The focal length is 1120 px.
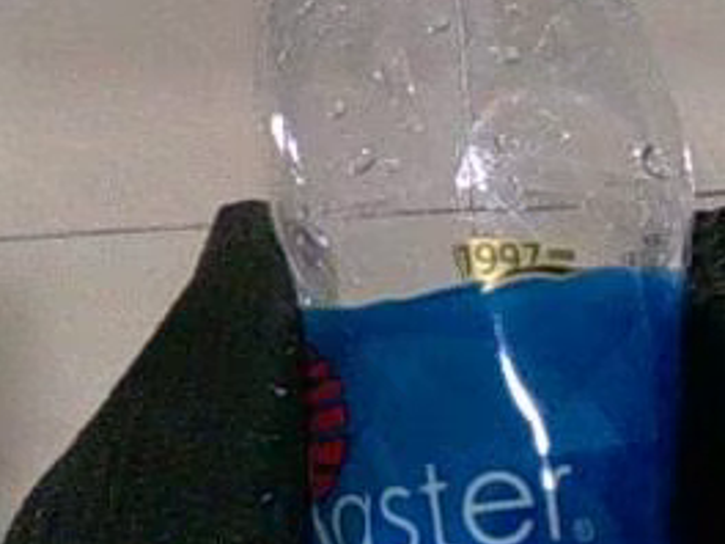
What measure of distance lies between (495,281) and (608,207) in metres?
0.011

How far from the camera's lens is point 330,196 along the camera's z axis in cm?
8.5

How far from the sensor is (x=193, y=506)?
0.208 ft

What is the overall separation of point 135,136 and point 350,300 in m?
0.622

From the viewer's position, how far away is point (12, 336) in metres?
0.674

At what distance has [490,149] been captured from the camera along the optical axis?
8.1 centimetres

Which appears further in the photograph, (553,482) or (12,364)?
(12,364)

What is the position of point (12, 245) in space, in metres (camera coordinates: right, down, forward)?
(-0.212, -0.017, 0.677)

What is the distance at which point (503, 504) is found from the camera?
0.247 ft

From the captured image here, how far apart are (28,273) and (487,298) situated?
63.3cm

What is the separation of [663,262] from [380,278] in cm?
2.2

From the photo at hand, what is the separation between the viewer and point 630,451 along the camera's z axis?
7.8 cm

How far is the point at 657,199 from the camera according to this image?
85mm

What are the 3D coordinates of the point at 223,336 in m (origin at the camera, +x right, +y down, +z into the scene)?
(-0.010, 0.004, 0.077)

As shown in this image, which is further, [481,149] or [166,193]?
[166,193]

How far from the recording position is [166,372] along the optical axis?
0.074m

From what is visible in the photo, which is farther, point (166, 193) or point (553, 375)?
point (166, 193)
